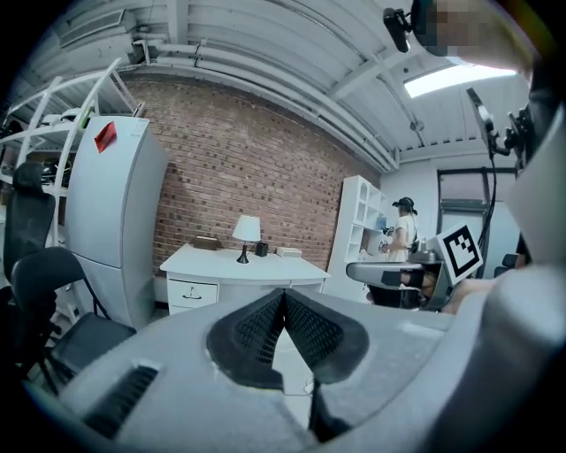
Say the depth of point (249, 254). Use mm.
Roughly 1256 mm

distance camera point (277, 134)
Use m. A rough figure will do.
Roughly 1.41 m

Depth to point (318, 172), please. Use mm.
Roughly 1712 mm

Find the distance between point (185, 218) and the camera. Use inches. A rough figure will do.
Roughly 42 in

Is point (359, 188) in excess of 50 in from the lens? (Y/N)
Y

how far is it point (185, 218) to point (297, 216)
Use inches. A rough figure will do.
Roughly 48 in

